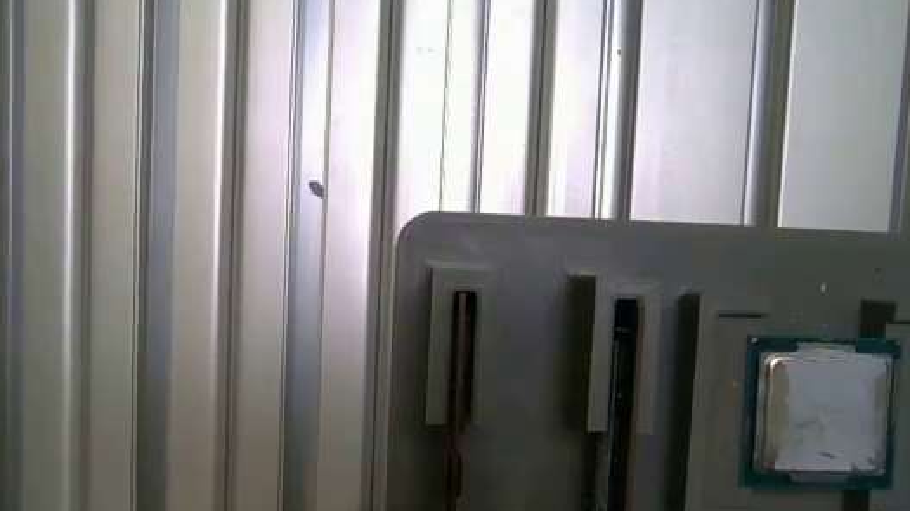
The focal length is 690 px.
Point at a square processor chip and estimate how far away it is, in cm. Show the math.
Location: (817, 426)
Endpoints: (819, 486), (822, 339)
Apparent size = sqrt((822 - 819)^2 + (486 - 339)^2) = 147 px
Actual size: about 3.6 cm
Distance = focal length * actual size / apparent size = 690 * 3.6 / 147 = 16.9 cm
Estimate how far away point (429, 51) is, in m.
0.177
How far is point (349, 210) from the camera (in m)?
0.180
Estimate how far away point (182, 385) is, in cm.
18.2
